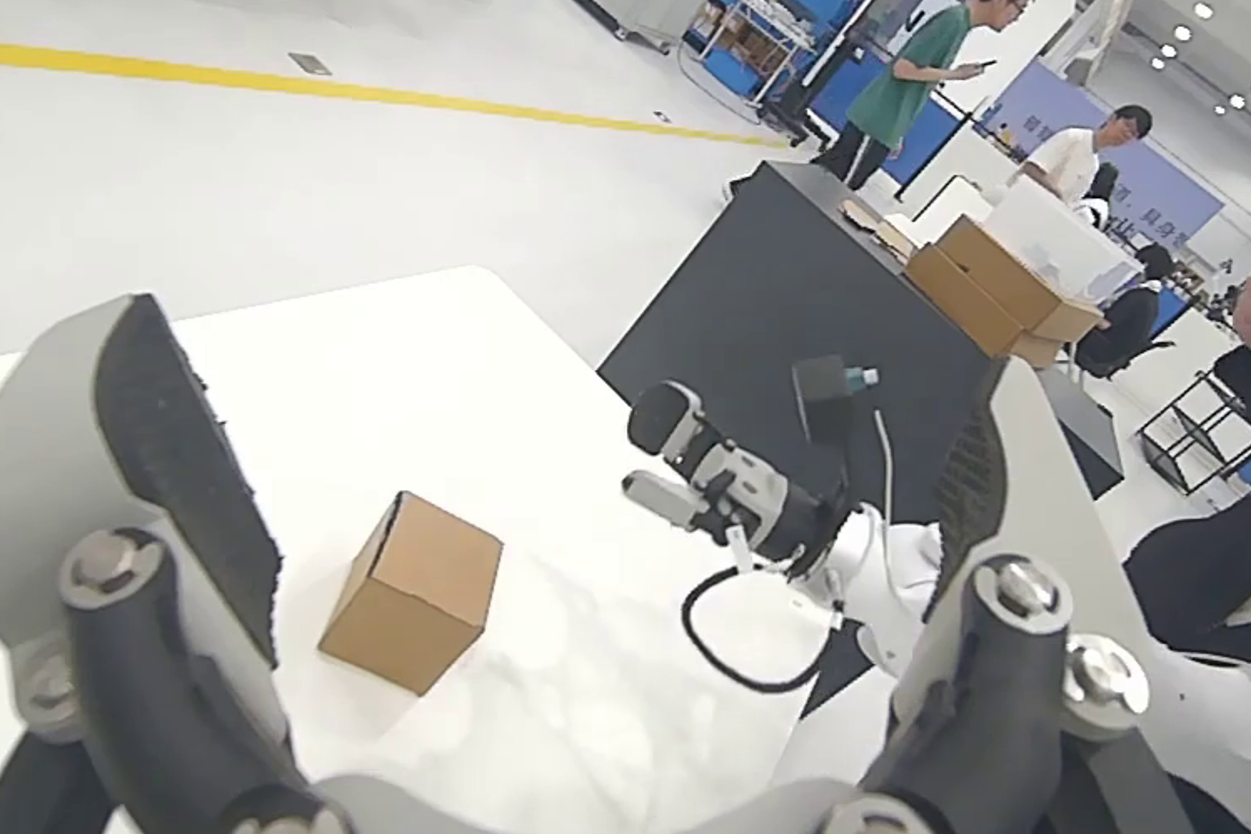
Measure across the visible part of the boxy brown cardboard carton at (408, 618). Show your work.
Real size ≈ 11.2 cm
Endpoints: (383, 676), (453, 516)
Size in pixels = √((453 - 383)² + (676 - 516)²) = 175 px
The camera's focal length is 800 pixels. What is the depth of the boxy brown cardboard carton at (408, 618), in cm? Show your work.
Distance from the camera = focal length · real size / size in pixels = 800 · 11.2 / 175 = 51.2 cm
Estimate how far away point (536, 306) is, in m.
2.445
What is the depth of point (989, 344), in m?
1.215
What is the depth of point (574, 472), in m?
0.799
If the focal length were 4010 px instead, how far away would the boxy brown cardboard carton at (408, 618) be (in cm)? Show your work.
Distance from the camera = focal length · real size / size in pixels = 4010 · 11.2 / 175 = 256.6 cm
